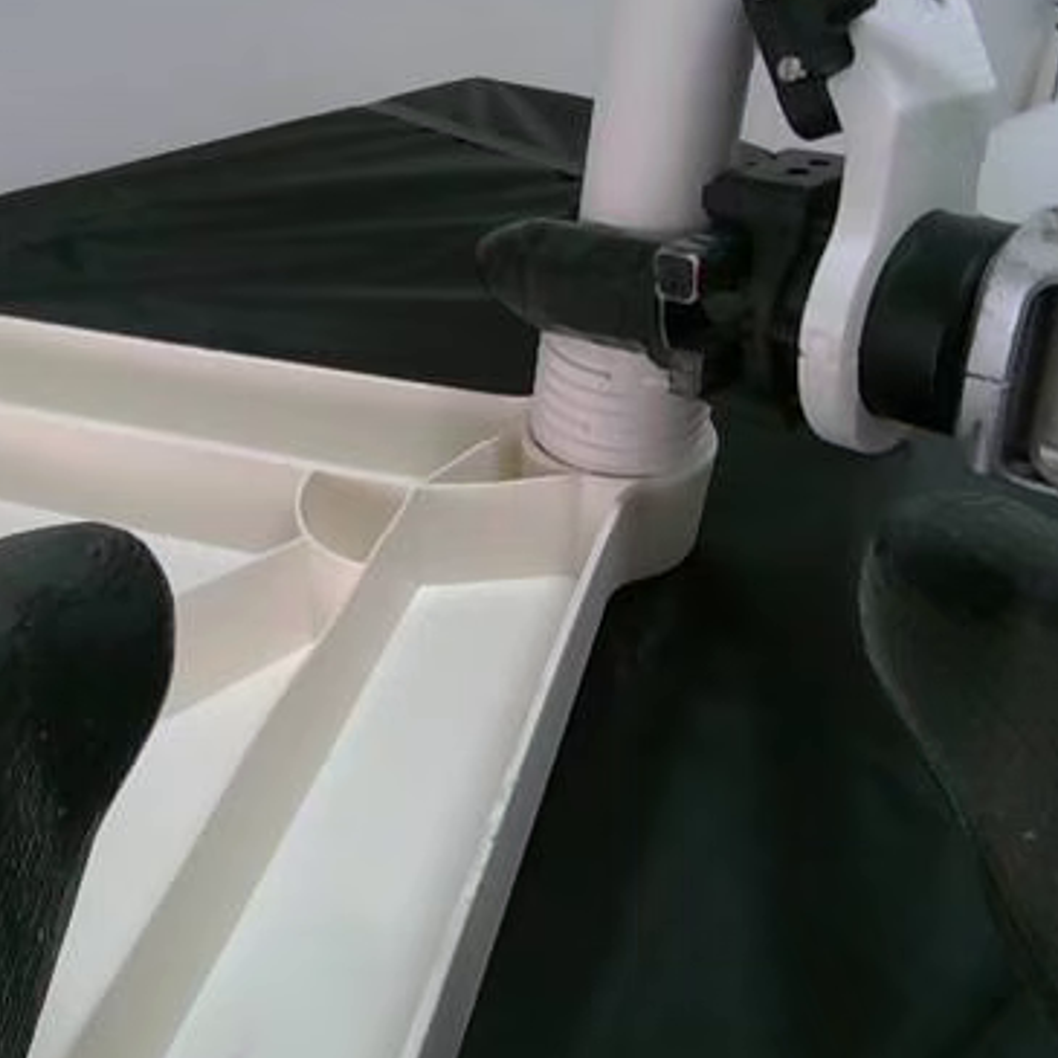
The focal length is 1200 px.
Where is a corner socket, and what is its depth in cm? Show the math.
Position in the image: (613, 415)
Endpoints: (535, 393), (712, 437)
Size in the image = sqrt((712 - 535)^2 + (437 - 393)^2) = 182 px
Actual size ≈ 5.3 cm
Distance = focal length * actual size / size in the image = 1200 * 5.3 / 182 = 34.9 cm
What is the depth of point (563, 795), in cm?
29.1
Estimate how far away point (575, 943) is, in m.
0.26
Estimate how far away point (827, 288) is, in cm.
25.4
